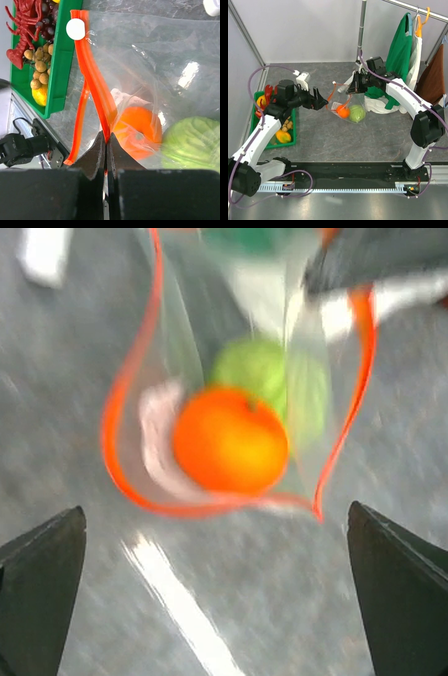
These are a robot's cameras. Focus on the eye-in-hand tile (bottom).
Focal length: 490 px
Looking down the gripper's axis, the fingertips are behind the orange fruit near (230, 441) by 11 cm.
